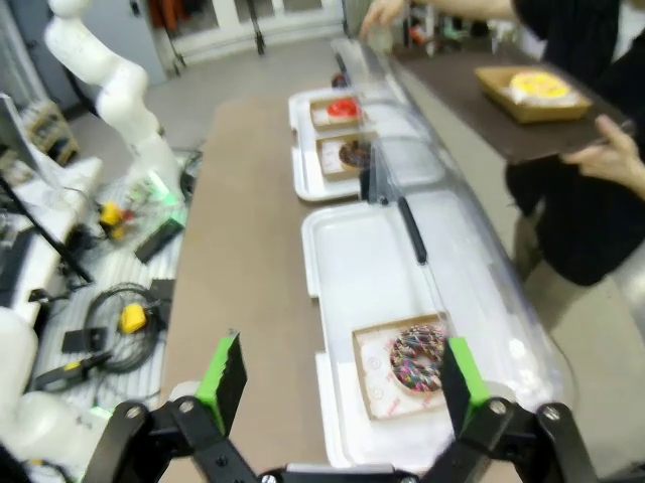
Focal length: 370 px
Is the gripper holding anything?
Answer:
No, its jaws are open and nothing is held between them.
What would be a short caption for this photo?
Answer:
Robot gripper above a donut counter
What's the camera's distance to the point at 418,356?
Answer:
45.3 centimeters.
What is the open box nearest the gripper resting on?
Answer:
It is resting on a white tray.
